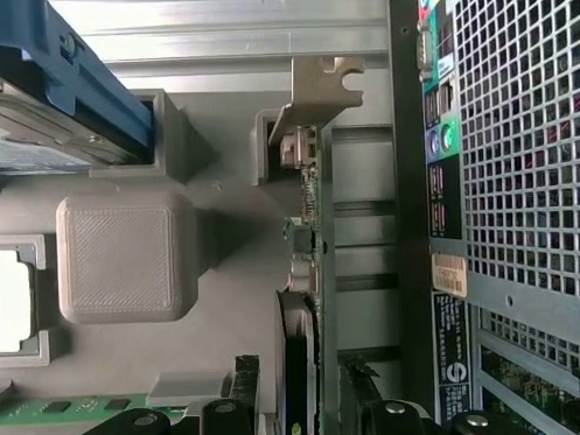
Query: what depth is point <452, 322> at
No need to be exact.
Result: Depth: 23 centimetres.
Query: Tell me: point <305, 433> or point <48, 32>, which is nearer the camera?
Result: Point <48, 32> is the nearer one.
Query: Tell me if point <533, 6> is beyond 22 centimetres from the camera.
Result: no
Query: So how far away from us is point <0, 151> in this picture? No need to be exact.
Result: Maybe 16 centimetres.
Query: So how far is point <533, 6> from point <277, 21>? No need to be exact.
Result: Looks like 14 centimetres.
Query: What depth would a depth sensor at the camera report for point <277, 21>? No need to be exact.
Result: It's roughly 25 centimetres from the lens.
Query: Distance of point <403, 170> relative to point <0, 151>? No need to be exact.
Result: Roughly 18 centimetres.
